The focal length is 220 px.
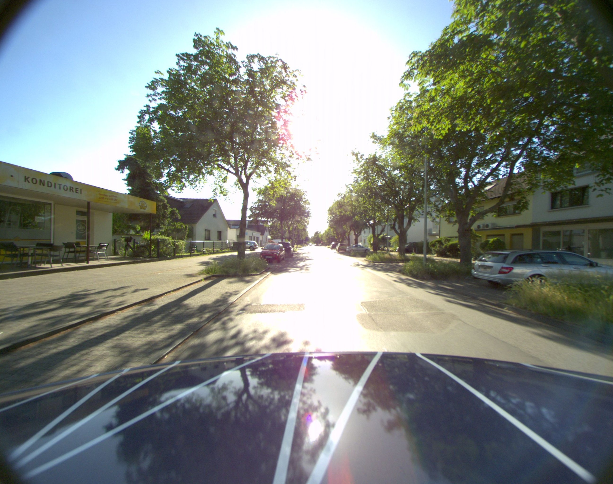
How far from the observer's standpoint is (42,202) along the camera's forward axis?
8.65 meters

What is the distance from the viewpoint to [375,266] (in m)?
15.7

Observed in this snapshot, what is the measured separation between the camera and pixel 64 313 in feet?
14.7

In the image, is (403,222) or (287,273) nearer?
(287,273)

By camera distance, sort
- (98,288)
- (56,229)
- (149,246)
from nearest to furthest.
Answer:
(98,288)
(56,229)
(149,246)

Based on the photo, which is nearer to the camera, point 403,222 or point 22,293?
point 22,293

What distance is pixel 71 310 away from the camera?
4.66 meters

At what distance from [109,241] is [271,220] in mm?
20223

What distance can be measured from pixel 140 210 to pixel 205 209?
42.6ft

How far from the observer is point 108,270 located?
9.46 meters

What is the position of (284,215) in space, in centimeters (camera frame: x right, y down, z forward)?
(-327, -407, 3052)

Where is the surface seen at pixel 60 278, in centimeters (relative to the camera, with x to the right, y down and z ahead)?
(-860, 119, 750)

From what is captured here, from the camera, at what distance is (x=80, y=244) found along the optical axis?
37.7ft

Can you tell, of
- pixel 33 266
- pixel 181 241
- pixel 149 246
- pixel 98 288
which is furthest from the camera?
pixel 181 241

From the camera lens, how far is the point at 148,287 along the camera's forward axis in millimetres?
6930

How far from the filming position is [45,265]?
29.4 ft

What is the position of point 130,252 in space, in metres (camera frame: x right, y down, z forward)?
(-12.12, 0.56, 14.74)

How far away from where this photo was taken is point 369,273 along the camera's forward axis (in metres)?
11.6

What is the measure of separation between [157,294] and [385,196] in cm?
1692

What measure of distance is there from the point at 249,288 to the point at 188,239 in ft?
55.8

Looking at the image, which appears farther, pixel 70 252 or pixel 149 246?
pixel 149 246

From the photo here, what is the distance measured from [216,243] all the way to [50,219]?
18.0 metres

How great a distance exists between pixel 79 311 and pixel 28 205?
916cm
